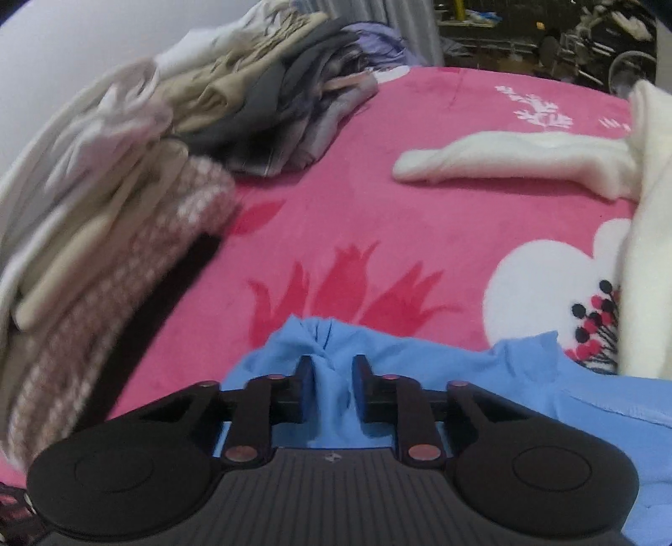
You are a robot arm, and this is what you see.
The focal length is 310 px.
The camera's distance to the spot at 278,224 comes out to two hundred forty-five millimetres.
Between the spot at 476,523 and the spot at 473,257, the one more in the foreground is the spot at 476,523.
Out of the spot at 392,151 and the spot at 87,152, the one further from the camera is the spot at 392,151.
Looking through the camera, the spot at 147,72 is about one hundred thirty-seven millimetres away.
